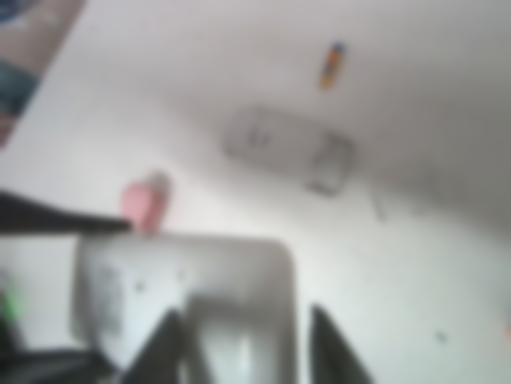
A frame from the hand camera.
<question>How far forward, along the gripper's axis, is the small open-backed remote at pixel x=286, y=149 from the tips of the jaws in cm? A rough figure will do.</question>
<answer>18</answer>
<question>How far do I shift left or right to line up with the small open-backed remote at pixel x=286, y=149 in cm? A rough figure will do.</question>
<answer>right: 4</answer>
